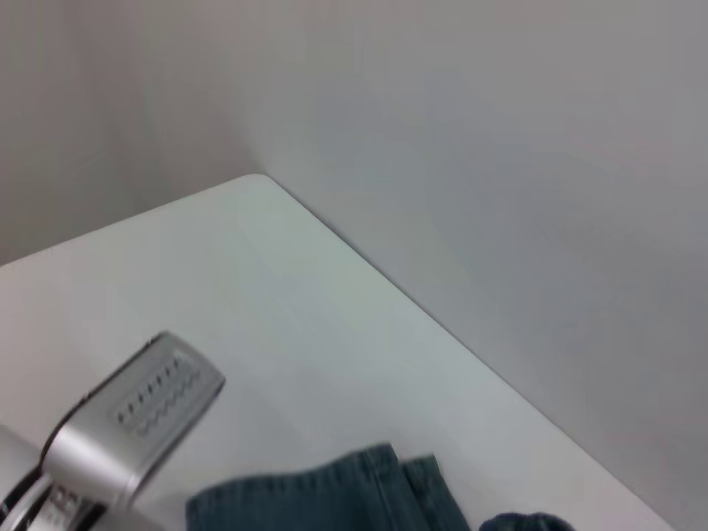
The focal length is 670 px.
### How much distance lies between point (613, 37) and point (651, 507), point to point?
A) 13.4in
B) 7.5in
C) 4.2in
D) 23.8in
A)

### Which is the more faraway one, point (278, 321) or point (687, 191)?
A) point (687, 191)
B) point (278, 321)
B)

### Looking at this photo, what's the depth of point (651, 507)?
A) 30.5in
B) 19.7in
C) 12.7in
B)

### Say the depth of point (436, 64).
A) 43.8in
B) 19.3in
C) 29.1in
B)

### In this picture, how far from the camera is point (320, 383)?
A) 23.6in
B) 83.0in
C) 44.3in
A)

